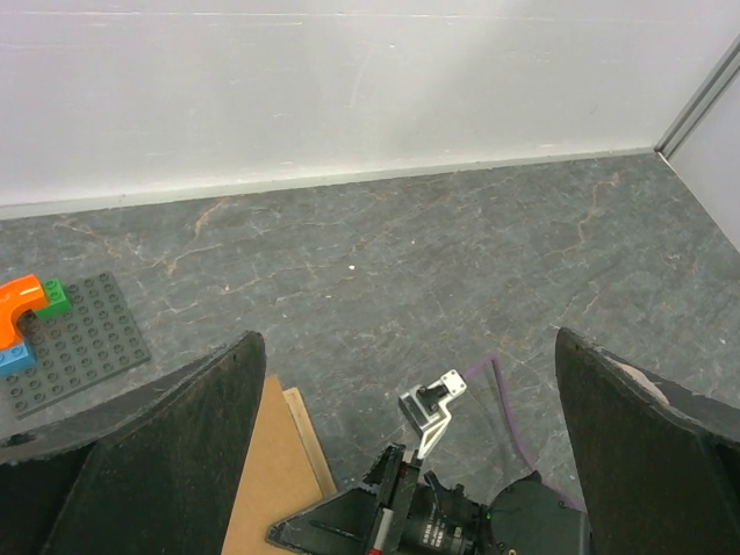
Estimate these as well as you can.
Input: Tell me how far into the scene point [593, 418] sits, measured from the camera. Use a full sentence.
Output: The photo places point [593, 418] at a depth of 0.112 meters.
Input: Say whether point [129, 136] is located less than 0.3 meters from the camera that shot this. Return a boolean.
Output: False
Input: Can you see whether point [415, 149] or point [264, 102] is farther from the camera? Use a full sentence.
Output: Seen from the camera, of point [415, 149] and point [264, 102] the further one is point [415, 149].
